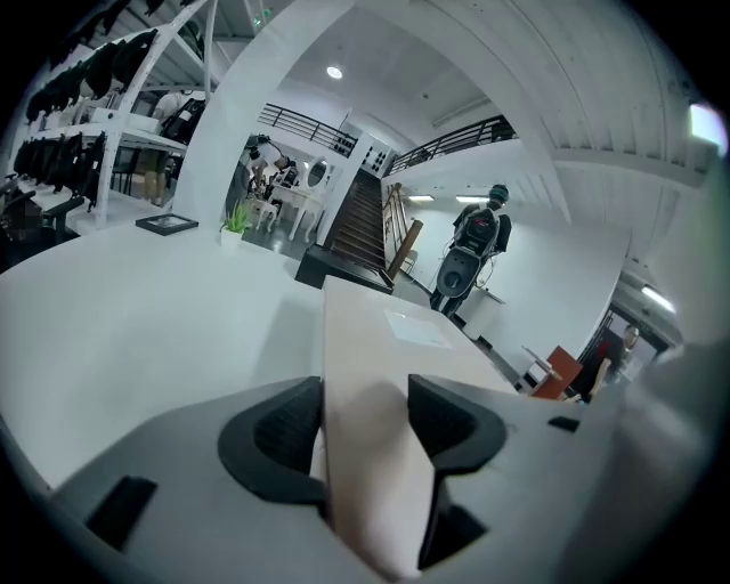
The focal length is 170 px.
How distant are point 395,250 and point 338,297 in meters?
3.757

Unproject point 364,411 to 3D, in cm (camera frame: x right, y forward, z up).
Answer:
(0.0, 8.8, -6.9)

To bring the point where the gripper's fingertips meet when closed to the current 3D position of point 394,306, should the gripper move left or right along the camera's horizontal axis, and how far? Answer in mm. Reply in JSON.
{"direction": "right", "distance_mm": 26}

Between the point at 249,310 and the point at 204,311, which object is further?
the point at 249,310

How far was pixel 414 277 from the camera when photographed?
15.379 ft

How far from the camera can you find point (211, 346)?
16.1 centimetres

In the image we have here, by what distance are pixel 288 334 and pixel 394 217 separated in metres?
4.570

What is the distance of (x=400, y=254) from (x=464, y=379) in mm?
3356

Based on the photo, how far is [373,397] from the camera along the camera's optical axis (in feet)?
0.319

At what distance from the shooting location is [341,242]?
3.384 m

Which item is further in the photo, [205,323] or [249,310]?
[249,310]

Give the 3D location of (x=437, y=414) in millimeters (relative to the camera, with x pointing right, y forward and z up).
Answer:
(34, 66, -56)

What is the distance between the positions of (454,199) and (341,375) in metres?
5.157

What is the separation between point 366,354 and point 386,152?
842.4 centimetres

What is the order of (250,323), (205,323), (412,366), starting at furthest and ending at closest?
(250,323)
(205,323)
(412,366)

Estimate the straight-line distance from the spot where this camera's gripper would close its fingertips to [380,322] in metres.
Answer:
0.049

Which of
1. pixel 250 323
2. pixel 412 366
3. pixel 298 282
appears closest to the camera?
pixel 412 366

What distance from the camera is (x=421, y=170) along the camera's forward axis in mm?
3650

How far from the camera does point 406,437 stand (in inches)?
3.15

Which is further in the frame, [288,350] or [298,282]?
[298,282]

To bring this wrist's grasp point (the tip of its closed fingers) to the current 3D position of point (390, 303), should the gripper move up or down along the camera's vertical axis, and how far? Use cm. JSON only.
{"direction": "up", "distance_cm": 4.1}

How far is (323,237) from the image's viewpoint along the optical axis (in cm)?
287.7

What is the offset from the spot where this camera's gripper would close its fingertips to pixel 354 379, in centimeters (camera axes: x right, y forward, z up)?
(-1.4, -0.8, -0.1)

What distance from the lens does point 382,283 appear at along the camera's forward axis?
0.466m

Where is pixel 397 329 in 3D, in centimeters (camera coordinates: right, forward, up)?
(3.0, 15.2, -3.3)

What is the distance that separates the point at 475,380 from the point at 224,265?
0.461 m

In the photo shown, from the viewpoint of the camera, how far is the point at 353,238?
3623mm
